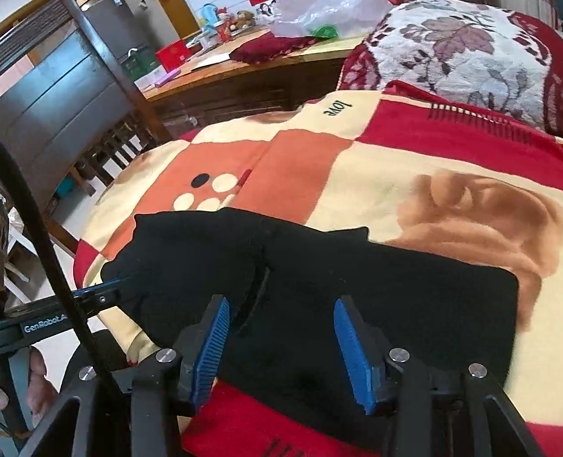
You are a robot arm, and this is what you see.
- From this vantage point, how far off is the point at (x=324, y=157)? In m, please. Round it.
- About 0.29 metres
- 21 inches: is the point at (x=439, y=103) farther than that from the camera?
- No
